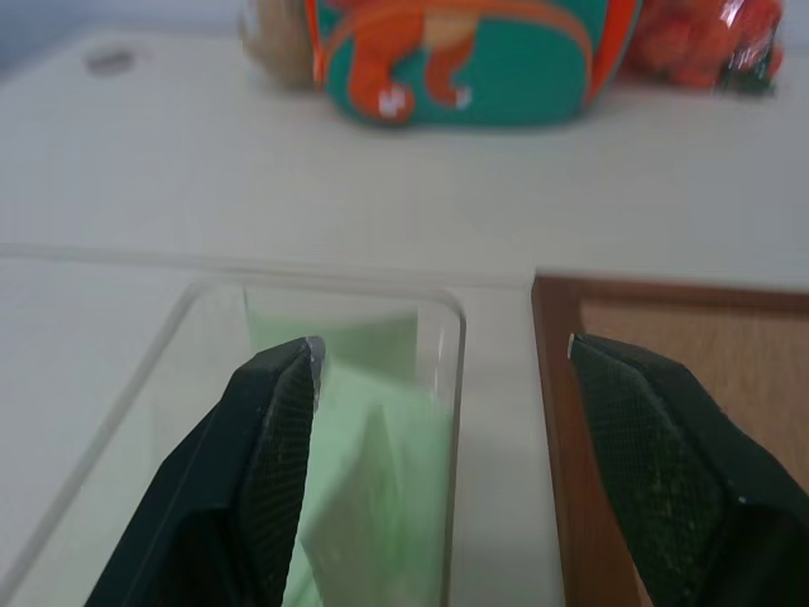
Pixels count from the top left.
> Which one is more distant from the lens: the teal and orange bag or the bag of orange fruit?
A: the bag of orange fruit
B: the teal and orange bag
A: the bag of orange fruit
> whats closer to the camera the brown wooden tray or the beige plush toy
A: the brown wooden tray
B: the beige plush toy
A: the brown wooden tray
